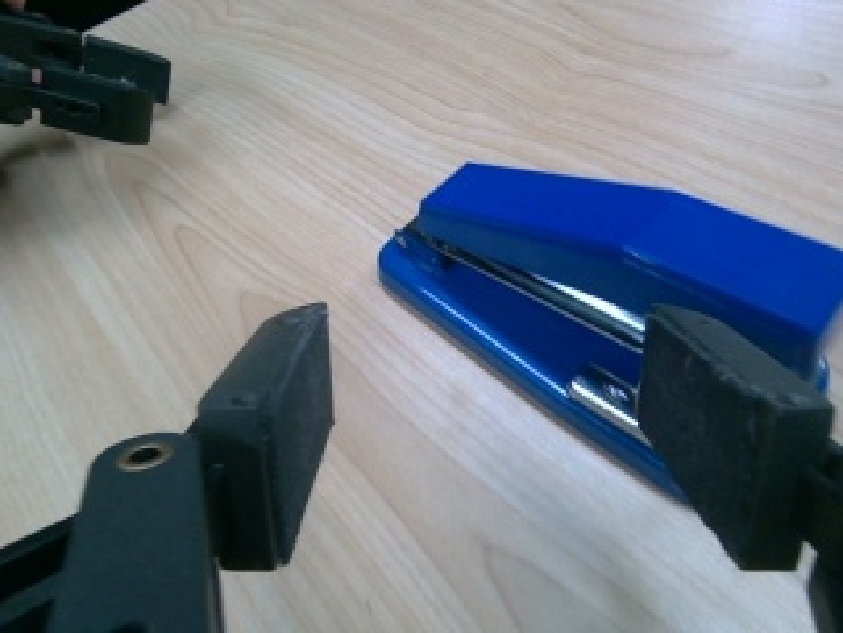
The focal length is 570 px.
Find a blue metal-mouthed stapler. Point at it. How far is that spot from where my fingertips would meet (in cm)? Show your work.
Where the fingertips would meet: pixel (486, 349), depth ≈ 11.2 cm
Blue metal-mouthed stapler: pixel (538, 257), depth ≈ 14.4 cm
Forward = object depth − fingertip depth = 14.4 − 11.2 = 3.2 cm
Right of the fingertips ≈ 1.6 cm
Down from the fingertips ≈ -2.1 cm
Total distance = √(forward² + right² + down²) = √(3.2² + 1.6² + (-2.1)²) = 4.1 cm
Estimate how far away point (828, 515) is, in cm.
6.6
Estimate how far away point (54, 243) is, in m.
0.255
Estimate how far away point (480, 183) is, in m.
0.166
